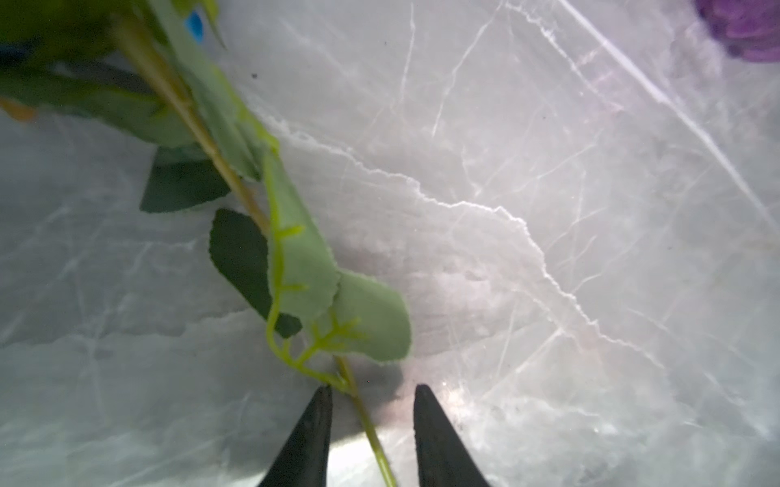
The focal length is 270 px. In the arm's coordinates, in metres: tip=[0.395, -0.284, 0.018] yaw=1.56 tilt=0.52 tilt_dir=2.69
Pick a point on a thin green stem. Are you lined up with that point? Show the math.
Thin green stem: at (383, 462)
Where the gripper would land: (367, 393)
Gap right in the picture: about 0.006 m
Gap up in the picture: about -0.026 m
Picture right, in the arm's axes = (cos(yaw), sin(yaw)) = (cos(1.56), sin(1.56)) = (0.011, 1.000)
Picture up, in the arm's axes = (-sin(yaw), cos(yaw)) = (-1.000, 0.011)
Move = gap right * picture right + gap up * picture up = 0.006 * (0.011, 1.000) + (-0.026) * (-1.000, 0.011) = (0.026, 0.006) m
Target = tip + move = (0.395, -0.284) + (0.026, 0.006) = (0.421, -0.278) m
Distance to move = sqrt(0.026^2 + 0.006^2) = 0.027 m
Lined up (within 0.02 m)? 0.027 >= 0.02, so no
